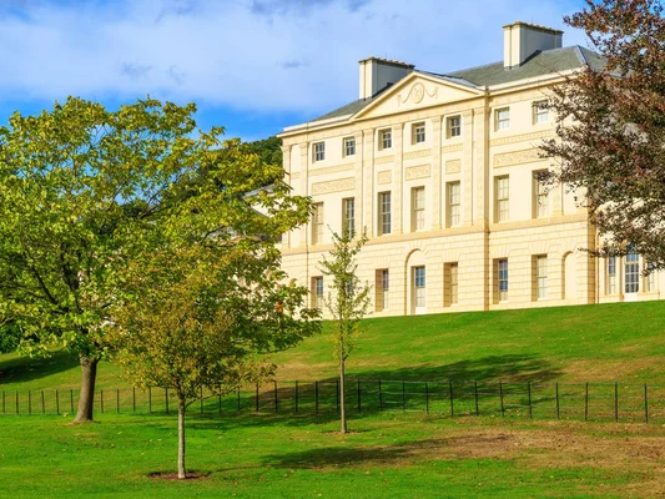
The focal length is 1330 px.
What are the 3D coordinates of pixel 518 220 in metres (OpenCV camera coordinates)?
(11.09, -1.75, 79.64)

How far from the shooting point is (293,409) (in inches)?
2105

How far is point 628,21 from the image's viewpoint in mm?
31863

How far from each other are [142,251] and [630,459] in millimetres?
19653

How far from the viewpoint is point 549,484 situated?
32976mm

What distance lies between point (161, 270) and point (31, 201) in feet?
26.9

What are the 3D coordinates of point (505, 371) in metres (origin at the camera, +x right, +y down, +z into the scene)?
(7.33, 5.14, 56.43)

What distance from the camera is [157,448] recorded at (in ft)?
144

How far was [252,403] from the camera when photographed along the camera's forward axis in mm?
56134

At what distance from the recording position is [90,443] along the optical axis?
45256mm

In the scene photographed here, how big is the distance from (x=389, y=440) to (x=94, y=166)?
15961 millimetres

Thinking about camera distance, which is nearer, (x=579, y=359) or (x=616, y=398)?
(x=616, y=398)

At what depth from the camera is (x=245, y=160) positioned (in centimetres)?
5166

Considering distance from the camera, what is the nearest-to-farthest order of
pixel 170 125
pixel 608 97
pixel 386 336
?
pixel 608 97 → pixel 170 125 → pixel 386 336

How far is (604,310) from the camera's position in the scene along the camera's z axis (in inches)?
2686

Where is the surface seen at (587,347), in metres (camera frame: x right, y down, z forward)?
(11.23, 4.32, 58.89)

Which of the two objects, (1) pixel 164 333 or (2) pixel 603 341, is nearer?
(1) pixel 164 333

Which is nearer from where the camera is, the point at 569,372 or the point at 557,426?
the point at 557,426

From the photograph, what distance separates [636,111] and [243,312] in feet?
65.5

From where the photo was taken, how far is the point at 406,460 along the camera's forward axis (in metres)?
38.5

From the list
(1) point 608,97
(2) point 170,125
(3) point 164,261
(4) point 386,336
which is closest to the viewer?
(1) point 608,97

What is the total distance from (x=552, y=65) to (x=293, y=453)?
4478 cm

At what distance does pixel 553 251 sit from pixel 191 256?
3884cm
